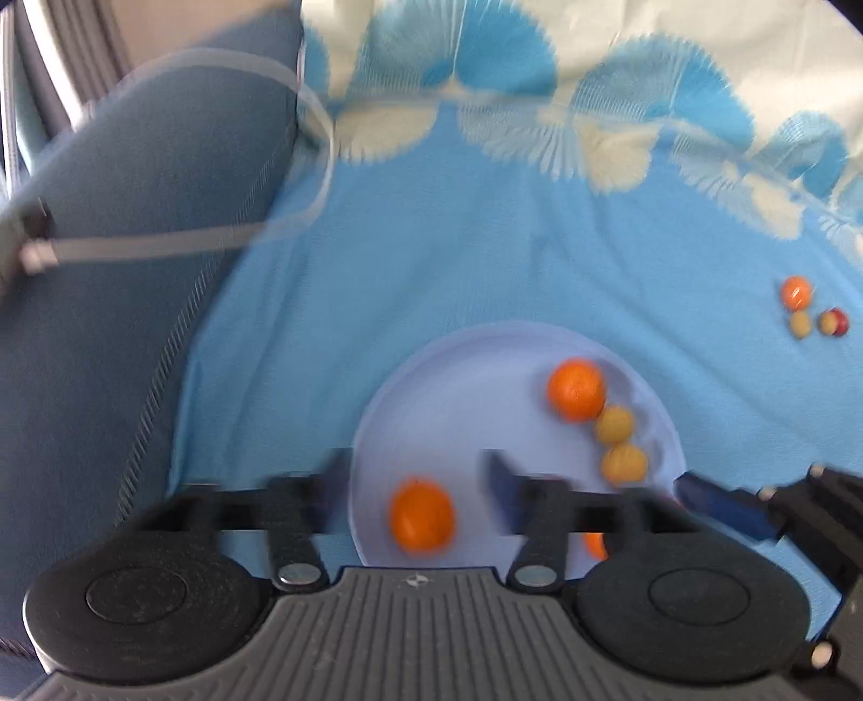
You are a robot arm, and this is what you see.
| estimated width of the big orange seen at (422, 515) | 3.2 centimeters |
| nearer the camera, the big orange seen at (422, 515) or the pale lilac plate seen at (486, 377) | the big orange |
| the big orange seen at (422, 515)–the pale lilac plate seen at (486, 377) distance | 9.7 centimeters |
